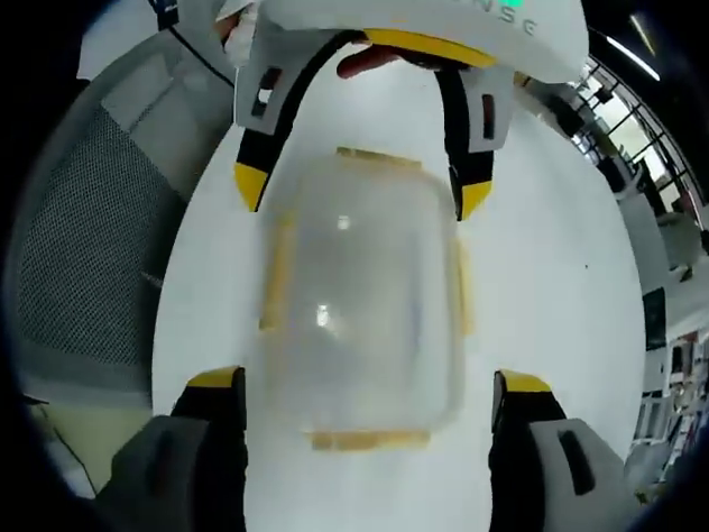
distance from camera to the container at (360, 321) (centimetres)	19
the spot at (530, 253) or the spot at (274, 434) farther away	spot at (530, 253)
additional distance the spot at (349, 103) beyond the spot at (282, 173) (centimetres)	6
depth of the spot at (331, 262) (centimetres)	20
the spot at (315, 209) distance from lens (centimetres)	21
